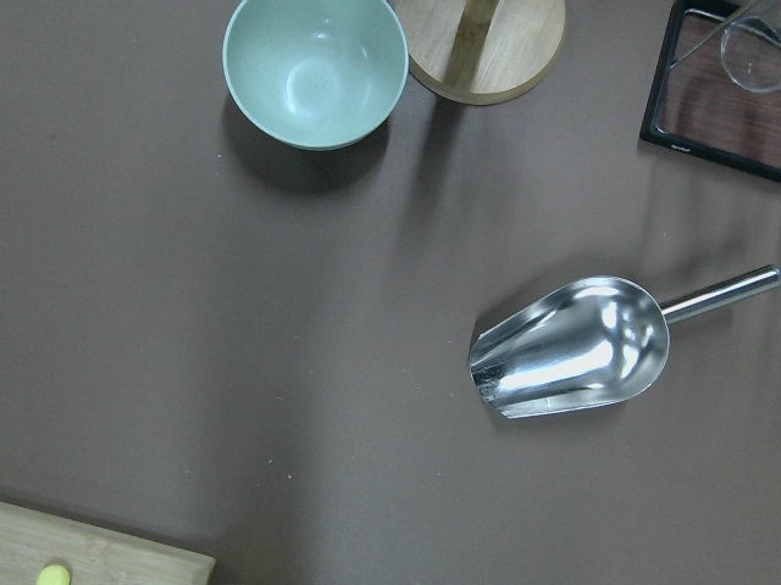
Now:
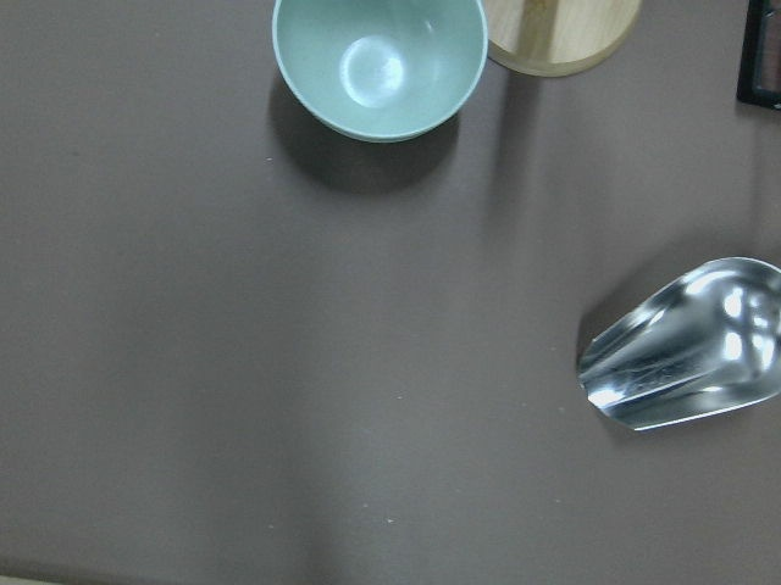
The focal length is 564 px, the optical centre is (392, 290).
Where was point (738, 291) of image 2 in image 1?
[614, 306]
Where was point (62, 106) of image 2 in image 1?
[48, 97]
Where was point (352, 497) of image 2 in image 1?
[262, 453]
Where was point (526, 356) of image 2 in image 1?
[427, 346]
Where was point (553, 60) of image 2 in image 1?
[475, 90]
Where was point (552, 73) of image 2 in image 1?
[474, 102]
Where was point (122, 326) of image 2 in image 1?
[80, 288]
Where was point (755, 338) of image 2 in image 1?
[625, 347]
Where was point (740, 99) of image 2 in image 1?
[642, 137]
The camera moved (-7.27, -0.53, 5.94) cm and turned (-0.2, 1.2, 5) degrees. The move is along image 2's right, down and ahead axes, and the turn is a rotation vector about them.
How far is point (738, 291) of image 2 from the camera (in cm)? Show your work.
In image 1: (614, 306)
Lens distortion: small
Corrected for the turn = (614, 306) rotated by (0.2, -1.2, -5) degrees = (601, 285)
Shift in x = 601 - 738 = -137 px
Pixels from centre = 601 - 392 = 209 px
Depth = (focal length · move right - pixels from centre · move ahead) / shift = (564 · (-7.27) - 209 · 5.94) / (-137) = (-4100.28 - 1241.46) / (-137) = -5341.74 / (-137) = 39.0 cm
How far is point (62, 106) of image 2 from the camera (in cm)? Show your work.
In image 1: (48, 97)
Lens distortion: small
Corrected for the turn = (48, 97) rotated by (0.2, -1.2, -5) degrees = (15, 124)
Shift in x = 15 - 62 = -47 px
Pixels from centre = 15 - 392 = -377 px
Depth = (focal length · move right - pixels from centre · move ahead) / shift = (564 · (-7.27) - (-377) · 5.94) / (-47) = (-4100.28 - (-2239.38)) / (-47) = -1860.9 / (-47) = 39.6 cm
